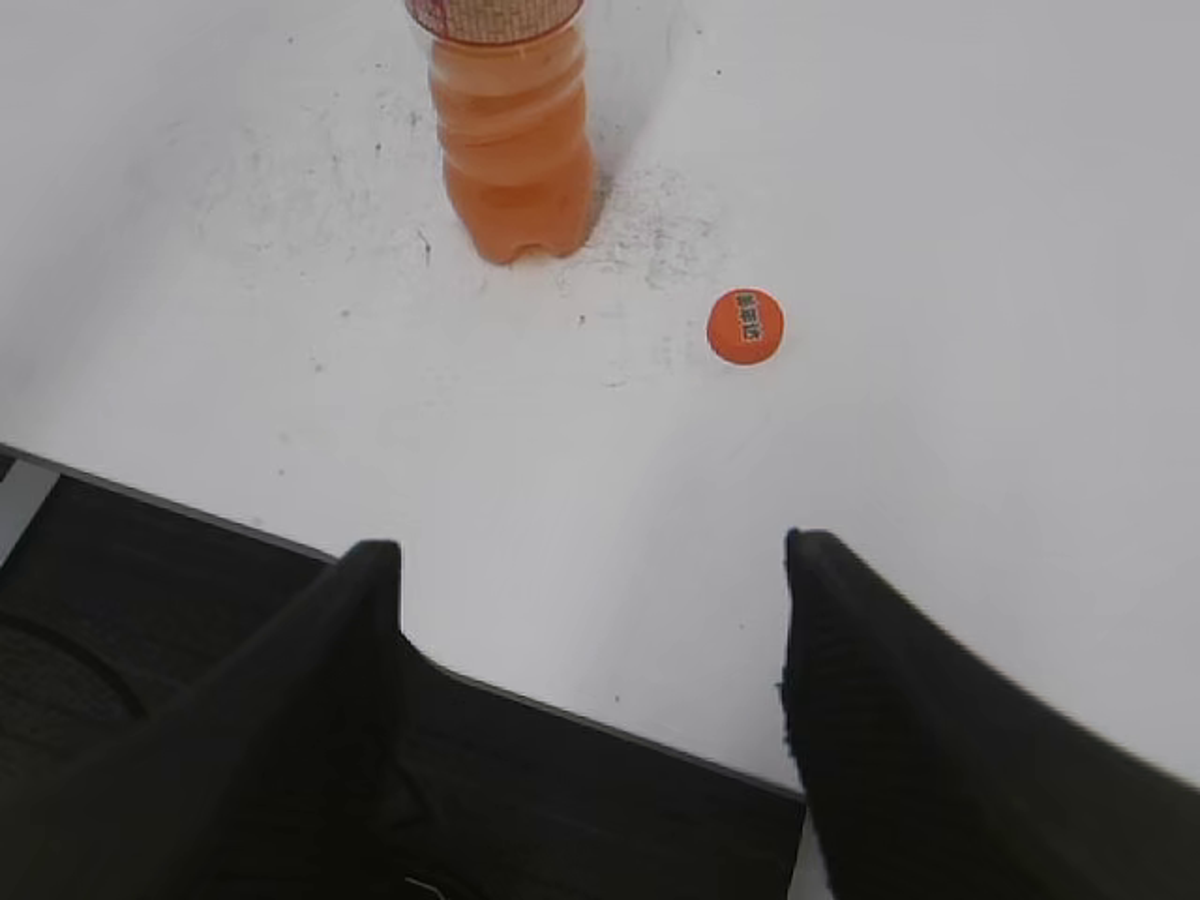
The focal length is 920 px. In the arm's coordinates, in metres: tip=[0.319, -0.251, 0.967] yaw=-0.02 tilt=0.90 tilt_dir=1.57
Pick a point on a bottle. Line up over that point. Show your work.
Bottle: at (510, 132)
Where the gripper would land: (605, 784)
Offset right in the picture: about -0.027 m
Offset up in the picture: about 0.195 m
Picture right, in the arm's axes = (cos(yaw), sin(yaw)) = (cos(-0.02), sin(-0.02)) = (1.000, -0.020)
Picture up, in the arm's axes = (-sin(yaw), cos(yaw)) = (0.020, 1.000)
Move = offset right * picture right + offset up * picture up = -0.027 * (1.000, -0.020) + 0.195 * (0.020, 1.000) = (-0.023, 0.196) m
Target = tip + move = (0.319, -0.251) + (-0.023, 0.196) = (0.296, -0.055) m
Length of the move = sqrt((-0.023)^2 + 0.196^2) = 0.197 m
Lined up before moving (within 0.02 m)? 0.197 >= 0.02, so no
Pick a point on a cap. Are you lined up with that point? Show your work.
Cap: at (745, 323)
Where the gripper would land: (605, 784)
Offset right in the picture: about 0.057 m
Offset up in the picture: about 0.156 m
Picture right, in the arm's axes = (cos(yaw), sin(yaw)) = (cos(-0.02), sin(-0.02)) = (1.000, -0.020)
Picture up, in the arm's axes = (-sin(yaw), cos(yaw)) = (0.020, 1.000)
Move = offset right * picture right + offset up * picture up = 0.057 * (1.000, -0.020) + 0.156 * (0.020, 1.000) = (0.060, 0.155) m
Target = tip + move = (0.319, -0.251) + (0.060, 0.155) = (0.379, -0.096) m
Length of the move = sqrt(0.060^2 + 0.155^2) = 0.166 m
Lined up (within 0.02 m)? 0.166 >= 0.02, so no
